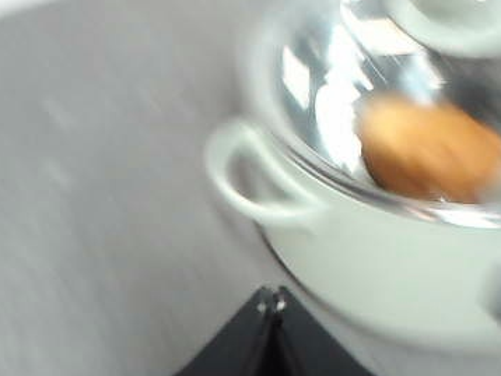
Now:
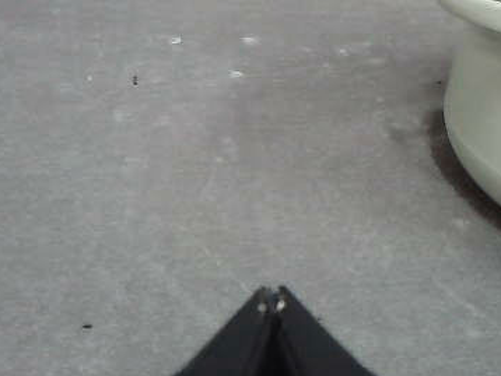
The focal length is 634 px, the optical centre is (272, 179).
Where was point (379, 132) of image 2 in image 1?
[209, 220]
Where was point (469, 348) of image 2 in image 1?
out of view
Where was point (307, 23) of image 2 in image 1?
[110, 76]
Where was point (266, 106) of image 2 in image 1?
[102, 221]
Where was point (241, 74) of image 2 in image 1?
[66, 181]
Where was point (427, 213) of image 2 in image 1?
hidden
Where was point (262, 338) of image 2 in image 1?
on the gripper
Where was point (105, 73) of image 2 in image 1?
out of view
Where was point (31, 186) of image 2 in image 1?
out of view
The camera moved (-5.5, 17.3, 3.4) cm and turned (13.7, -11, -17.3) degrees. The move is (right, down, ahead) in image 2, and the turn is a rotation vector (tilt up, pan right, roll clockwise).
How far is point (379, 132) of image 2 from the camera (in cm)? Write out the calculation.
In image 1: (209, 220)
Lens distortion: small
With the camera's turn undone = (209, 220) rotated by (-13.7, 11, 17.3) degrees = (296, 372)
Disparity in y = 372 − 132 = 240 px
Pixels from centre = 372 − 179 = 193 px
Depth = (focal length × move down − pixels from centre × move ahead) / disparity = (634 × 17.3 − 193 × 3.4) / 240 = (10968.2 − 656.2) / 240 = 10312 / 240 = 43.0 cm
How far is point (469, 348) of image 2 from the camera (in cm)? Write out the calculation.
In image 1: out of view, so can't triangulate
Depth ≈ 27.3 cm
